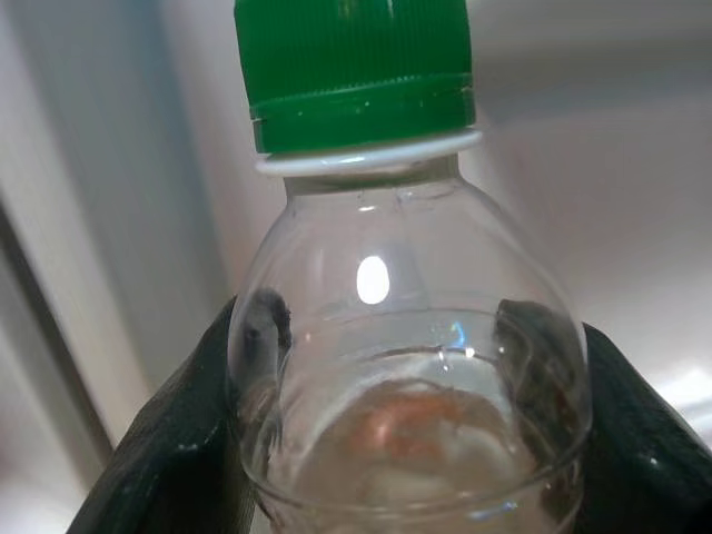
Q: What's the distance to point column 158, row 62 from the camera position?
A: Maybe 135 mm.
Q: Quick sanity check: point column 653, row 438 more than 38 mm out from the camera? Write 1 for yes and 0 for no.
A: 1
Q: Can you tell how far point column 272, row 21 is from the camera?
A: Roughly 59 mm from the viewpoint.
